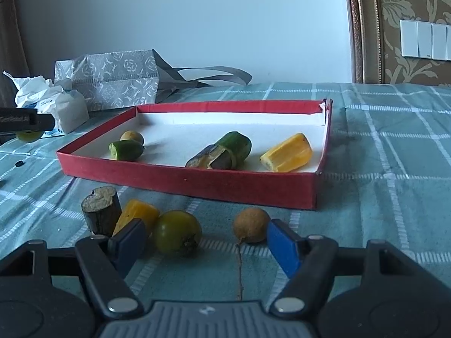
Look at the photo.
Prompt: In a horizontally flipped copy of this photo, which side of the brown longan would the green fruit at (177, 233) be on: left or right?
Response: Right

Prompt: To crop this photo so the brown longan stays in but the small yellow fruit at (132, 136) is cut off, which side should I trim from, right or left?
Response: Left

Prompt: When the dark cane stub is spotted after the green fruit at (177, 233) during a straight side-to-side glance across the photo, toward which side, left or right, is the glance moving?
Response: Left

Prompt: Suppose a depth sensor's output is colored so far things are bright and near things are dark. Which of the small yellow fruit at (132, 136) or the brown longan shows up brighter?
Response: The small yellow fruit

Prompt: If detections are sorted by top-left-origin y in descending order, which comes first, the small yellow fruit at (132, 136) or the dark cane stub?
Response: The dark cane stub

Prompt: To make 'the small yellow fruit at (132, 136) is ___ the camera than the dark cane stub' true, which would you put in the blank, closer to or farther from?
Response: Farther from

